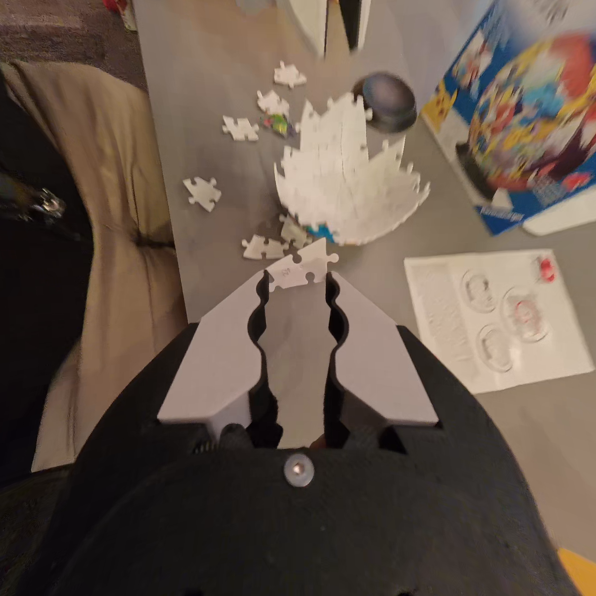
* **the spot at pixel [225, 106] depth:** 28.5cm
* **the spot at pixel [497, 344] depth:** 27.5cm
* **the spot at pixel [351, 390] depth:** 6.9cm
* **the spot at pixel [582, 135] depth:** 21.3cm
